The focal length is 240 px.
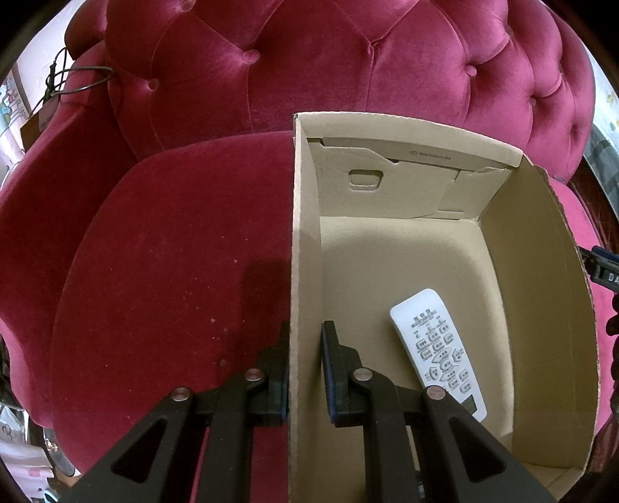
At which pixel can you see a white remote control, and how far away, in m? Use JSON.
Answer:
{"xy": [439, 350], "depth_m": 0.155}

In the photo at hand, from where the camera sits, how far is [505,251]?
18.6 centimetres

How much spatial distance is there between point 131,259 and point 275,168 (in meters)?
0.217

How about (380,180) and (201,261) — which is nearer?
(380,180)

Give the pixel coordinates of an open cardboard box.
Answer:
[306, 240]

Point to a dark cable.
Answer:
(74,79)

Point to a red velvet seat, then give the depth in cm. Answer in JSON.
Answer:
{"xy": [174, 248], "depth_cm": 23.8}

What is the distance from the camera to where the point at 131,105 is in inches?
10.78

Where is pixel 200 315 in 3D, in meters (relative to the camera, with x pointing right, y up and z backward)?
(-0.095, -0.044, -0.200)

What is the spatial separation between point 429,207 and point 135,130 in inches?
20.11

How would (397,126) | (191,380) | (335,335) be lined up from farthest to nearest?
(191,380), (397,126), (335,335)

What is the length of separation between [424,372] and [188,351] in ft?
0.637

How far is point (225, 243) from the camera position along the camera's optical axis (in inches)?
9.30

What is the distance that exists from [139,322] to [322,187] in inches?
8.84

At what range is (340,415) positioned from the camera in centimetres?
6.6

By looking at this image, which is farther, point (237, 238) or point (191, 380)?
point (237, 238)

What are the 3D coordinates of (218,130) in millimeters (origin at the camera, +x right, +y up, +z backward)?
(-149, 236, -341)

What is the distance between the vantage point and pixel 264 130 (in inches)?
13.64

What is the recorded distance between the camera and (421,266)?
212 mm

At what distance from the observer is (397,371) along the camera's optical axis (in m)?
0.170

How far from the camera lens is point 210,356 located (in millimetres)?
182
